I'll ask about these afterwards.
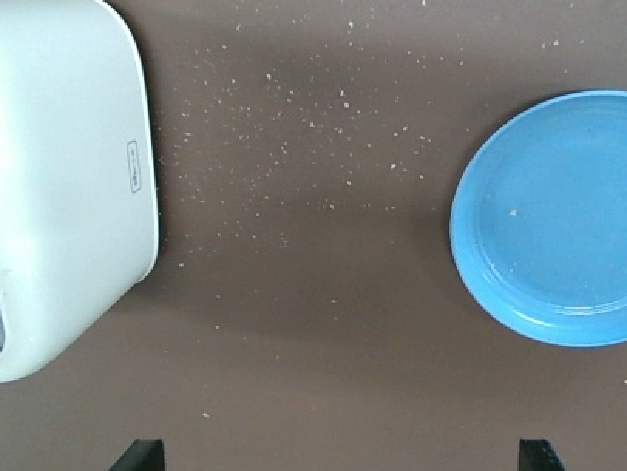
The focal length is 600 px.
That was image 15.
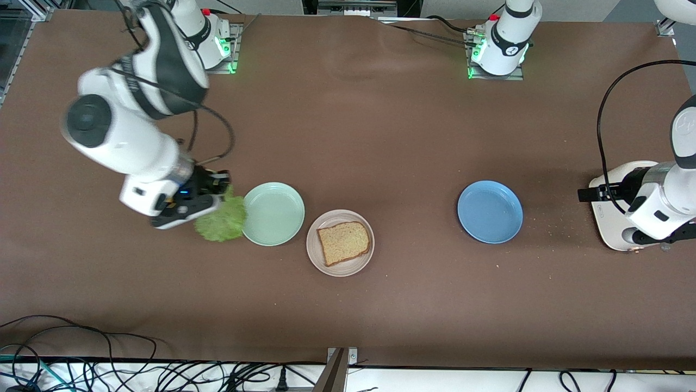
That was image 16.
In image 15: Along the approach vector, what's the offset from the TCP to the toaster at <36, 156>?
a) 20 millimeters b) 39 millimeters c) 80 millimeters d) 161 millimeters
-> d) 161 millimeters
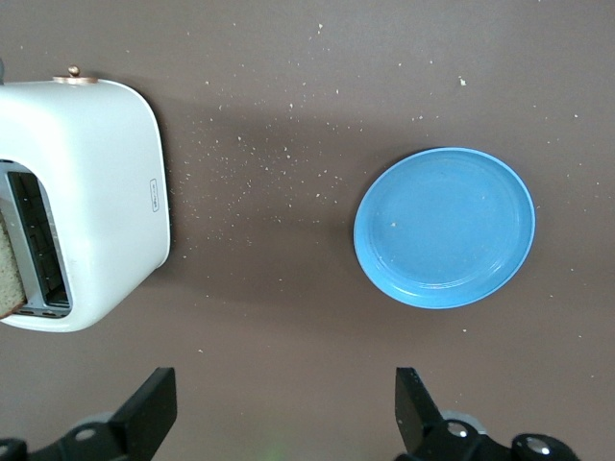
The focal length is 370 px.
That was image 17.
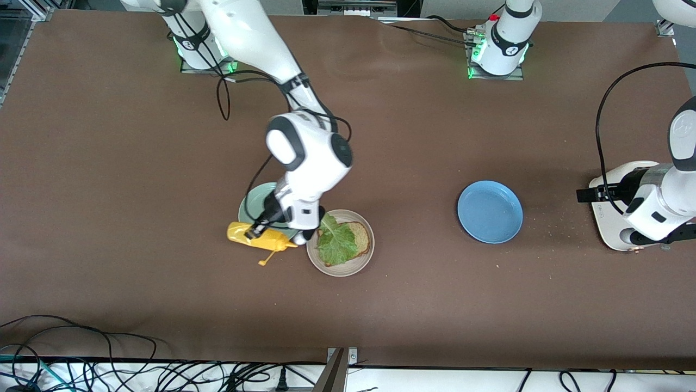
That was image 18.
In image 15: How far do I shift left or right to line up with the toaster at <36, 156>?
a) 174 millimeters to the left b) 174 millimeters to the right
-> a) 174 millimeters to the left
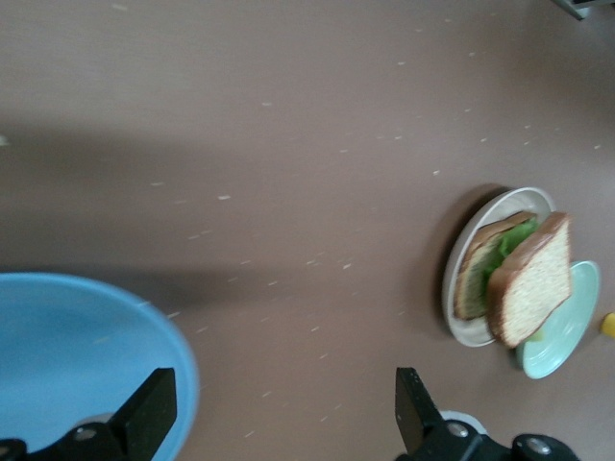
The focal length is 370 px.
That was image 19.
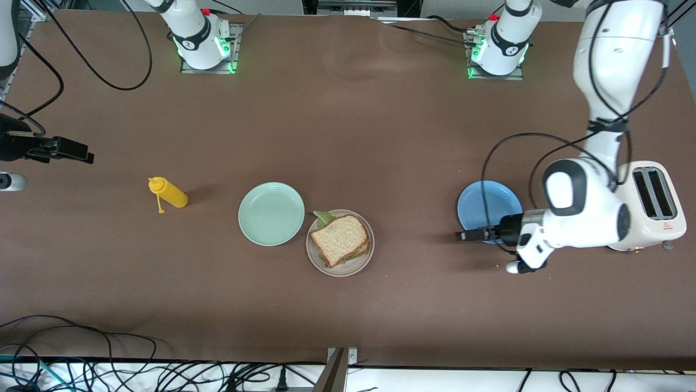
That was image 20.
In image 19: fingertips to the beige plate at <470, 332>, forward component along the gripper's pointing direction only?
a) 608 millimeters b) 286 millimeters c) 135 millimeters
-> b) 286 millimeters
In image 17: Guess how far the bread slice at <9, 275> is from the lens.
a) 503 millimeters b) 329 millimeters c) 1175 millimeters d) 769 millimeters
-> b) 329 millimeters
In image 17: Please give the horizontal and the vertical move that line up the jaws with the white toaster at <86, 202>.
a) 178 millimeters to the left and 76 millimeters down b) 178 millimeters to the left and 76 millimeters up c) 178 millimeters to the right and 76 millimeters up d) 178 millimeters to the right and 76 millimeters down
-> b) 178 millimeters to the left and 76 millimeters up
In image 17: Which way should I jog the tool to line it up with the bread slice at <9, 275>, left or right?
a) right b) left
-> b) left
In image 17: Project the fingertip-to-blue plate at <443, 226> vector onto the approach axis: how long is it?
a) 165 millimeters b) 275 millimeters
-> b) 275 millimeters
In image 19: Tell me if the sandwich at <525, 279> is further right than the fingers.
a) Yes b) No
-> a) Yes
